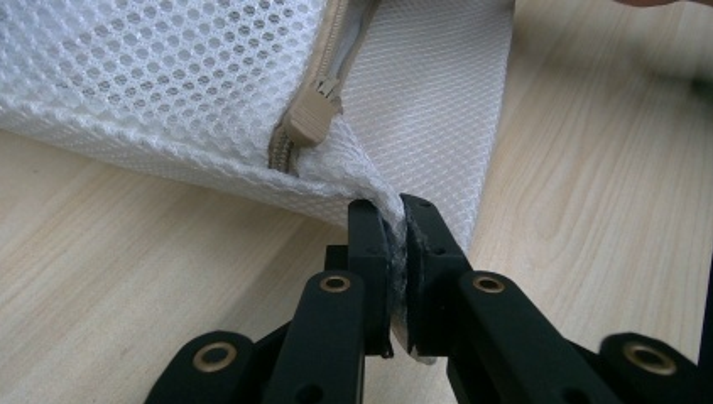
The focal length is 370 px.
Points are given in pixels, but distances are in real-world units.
The point at [12, 158] and the point at [435, 149] are 16.0 cm apart.
The camera is separated from the point at [409, 154] by 15.0 cm.
The point at [696, 39] appears at a camera distance of 23.2 cm.
In this image, the depth of the point at [435, 149] is roughly 15.6 cm.
From where the picture was taken, the point at [141, 81] is about 9.1 cm away.
In the real scene, the point at [173, 207] and the point at [696, 39] are separated by 31.7 cm, point to point.
The segment joining the point at [409, 154] and the point at [636, 213] has a length of 11.0 cm.
The camera is separated from the point at [173, 207] by 13.4 cm.
